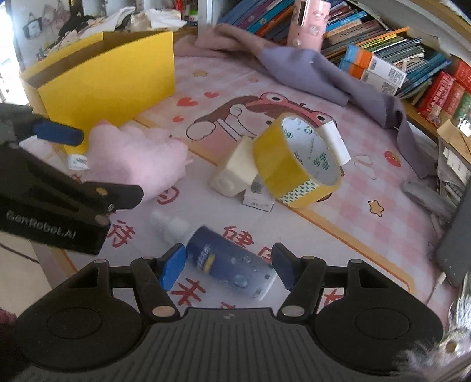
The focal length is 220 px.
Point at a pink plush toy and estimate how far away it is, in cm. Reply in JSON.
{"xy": [149, 159], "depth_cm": 17.9}
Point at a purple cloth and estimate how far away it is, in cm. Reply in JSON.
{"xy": [301, 69], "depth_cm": 35.7}
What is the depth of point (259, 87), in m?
0.38
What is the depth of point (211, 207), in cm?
22.0
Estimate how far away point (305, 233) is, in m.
0.21
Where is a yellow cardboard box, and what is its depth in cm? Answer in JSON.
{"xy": [112, 76], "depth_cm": 22.7}
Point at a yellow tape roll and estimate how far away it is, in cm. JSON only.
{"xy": [298, 169], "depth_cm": 17.4}
